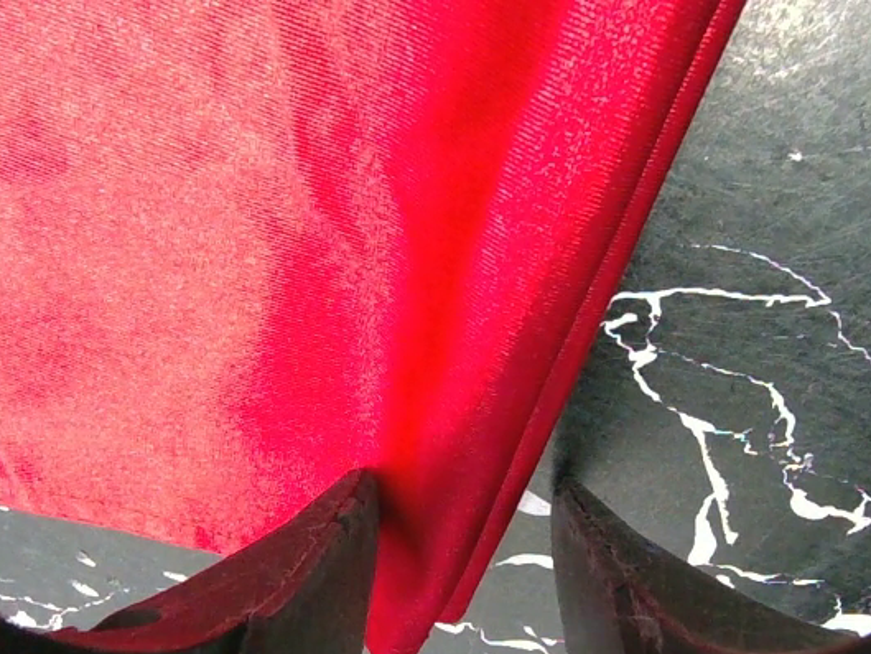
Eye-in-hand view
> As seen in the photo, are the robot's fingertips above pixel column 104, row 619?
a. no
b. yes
b.
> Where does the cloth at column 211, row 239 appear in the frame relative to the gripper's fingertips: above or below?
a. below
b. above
b.
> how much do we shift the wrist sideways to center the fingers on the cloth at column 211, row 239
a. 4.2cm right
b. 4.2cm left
b.
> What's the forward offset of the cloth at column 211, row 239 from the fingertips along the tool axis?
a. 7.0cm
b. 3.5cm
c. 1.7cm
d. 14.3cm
c.
